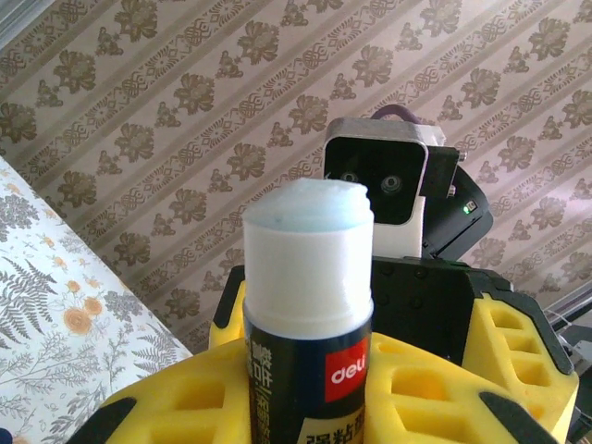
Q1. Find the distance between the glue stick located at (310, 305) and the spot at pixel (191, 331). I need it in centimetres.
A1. Close to 72.0 centimetres.

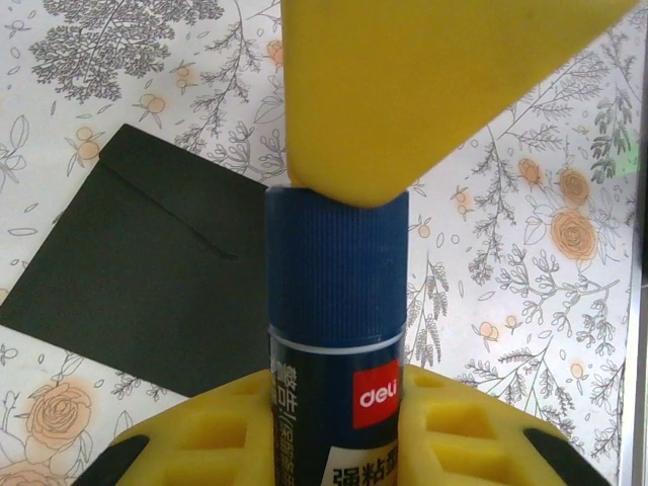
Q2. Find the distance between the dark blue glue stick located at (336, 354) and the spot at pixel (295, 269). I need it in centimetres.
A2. Close to 1.5 centimetres.

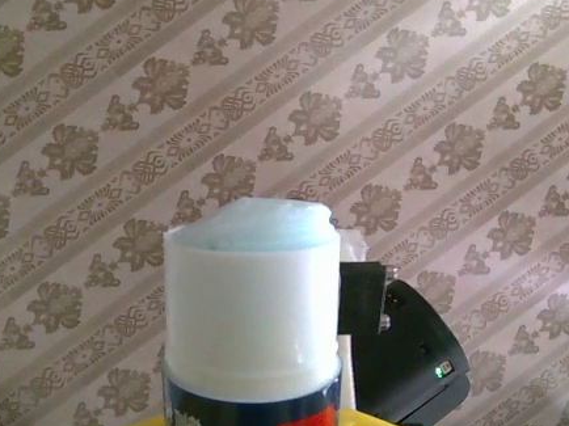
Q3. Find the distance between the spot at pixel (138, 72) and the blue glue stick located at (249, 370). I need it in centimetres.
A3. Close to 61.3 centimetres.

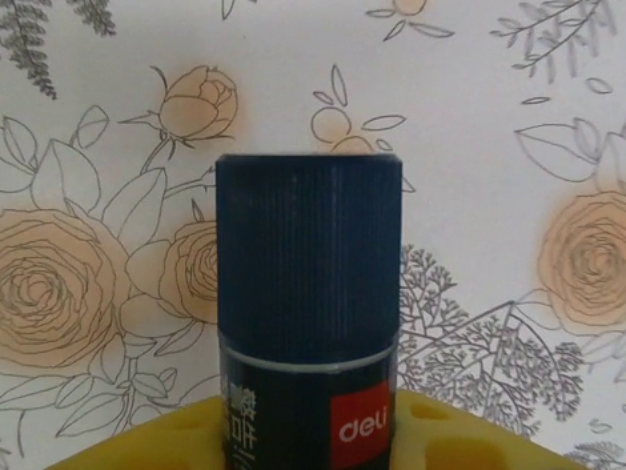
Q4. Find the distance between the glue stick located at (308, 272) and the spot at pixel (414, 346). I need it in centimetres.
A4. Close to 8.8 centimetres.

